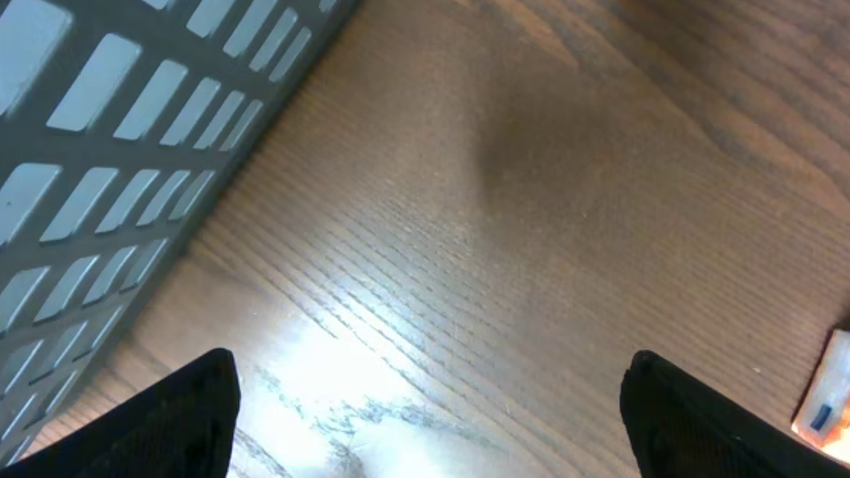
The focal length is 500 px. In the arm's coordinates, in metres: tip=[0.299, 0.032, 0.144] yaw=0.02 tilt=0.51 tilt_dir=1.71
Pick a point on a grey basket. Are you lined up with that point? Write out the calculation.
Grey basket: pixel (133, 37)
Spot straight below the gripper: (444, 285)
Gap right in the image ≈ -0.072 m
Gap up in the image ≈ 0.074 m
Image right, in the arm's axes = (cos(yaw), sin(yaw)) = (cos(0.02), sin(0.02)) = (1.000, 0.020)
Image up, in the arm's axes = (-sin(yaw), cos(yaw)) = (-0.020, 1.000)
Move = gap right · image right + gap up · image up = -0.072 · (1.000, 0.020) + 0.074 · (-0.020, 1.000) = (-0.073, 0.073) m
New position = tip + move = (0.299, 0.032) + (-0.073, 0.073) = (0.226, 0.105) m
Distance to move = √((-0.073)² + 0.073²) = 0.103 m
Lined up (within 0.02 m)? 0.103 ≥ 0.02, so no
